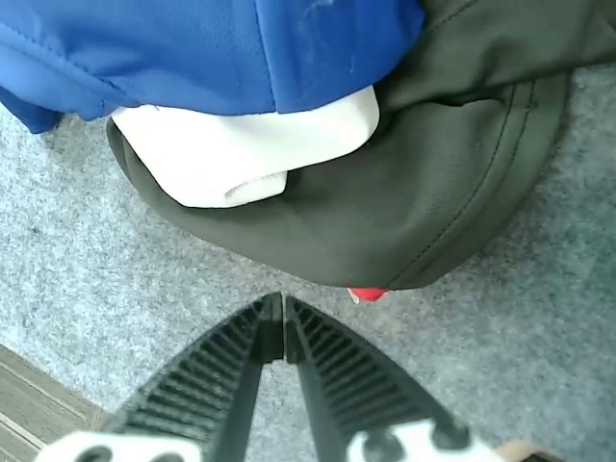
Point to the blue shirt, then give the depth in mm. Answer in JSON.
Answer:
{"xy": [222, 49], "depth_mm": 116}

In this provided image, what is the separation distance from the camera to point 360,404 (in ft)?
0.29

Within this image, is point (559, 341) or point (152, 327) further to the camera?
point (152, 327)

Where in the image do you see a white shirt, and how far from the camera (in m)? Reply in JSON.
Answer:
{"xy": [242, 155], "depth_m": 0.150}

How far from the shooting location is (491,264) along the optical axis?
0.586 ft

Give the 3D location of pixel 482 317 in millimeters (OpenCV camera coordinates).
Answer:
(73, 35, 180)

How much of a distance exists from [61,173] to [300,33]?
0.642 ft

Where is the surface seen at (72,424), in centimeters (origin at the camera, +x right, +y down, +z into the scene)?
(-63.2, 52.1, 117.6)

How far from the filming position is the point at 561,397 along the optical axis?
0.17 meters

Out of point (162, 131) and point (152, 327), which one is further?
point (152, 327)

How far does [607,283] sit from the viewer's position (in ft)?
0.54

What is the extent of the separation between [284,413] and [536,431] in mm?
110

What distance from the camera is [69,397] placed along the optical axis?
1183 millimetres

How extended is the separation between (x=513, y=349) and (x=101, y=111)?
180 millimetres

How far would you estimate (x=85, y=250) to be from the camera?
0.25m

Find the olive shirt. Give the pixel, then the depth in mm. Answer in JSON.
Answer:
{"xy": [452, 184], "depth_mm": 147}

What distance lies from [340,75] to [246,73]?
27 millimetres

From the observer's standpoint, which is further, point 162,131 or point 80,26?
point 162,131

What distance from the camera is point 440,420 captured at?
81 mm

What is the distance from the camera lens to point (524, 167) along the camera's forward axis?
0.494 ft
